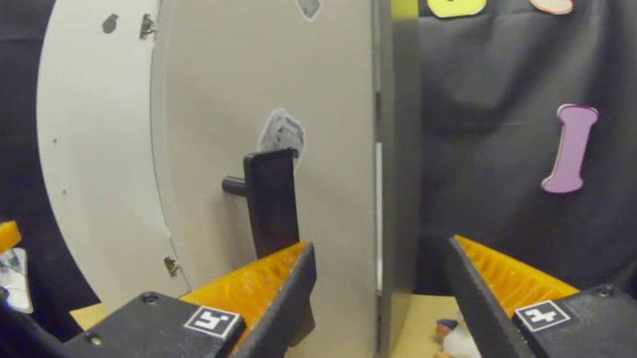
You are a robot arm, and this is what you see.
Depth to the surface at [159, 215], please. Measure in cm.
57.4 cm
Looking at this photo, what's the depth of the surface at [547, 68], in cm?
55.9 cm
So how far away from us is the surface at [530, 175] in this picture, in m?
0.658 m
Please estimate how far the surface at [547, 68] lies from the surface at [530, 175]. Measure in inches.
14.0 in
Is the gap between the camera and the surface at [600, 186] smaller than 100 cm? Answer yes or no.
yes
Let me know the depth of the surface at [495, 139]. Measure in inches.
27.3 in
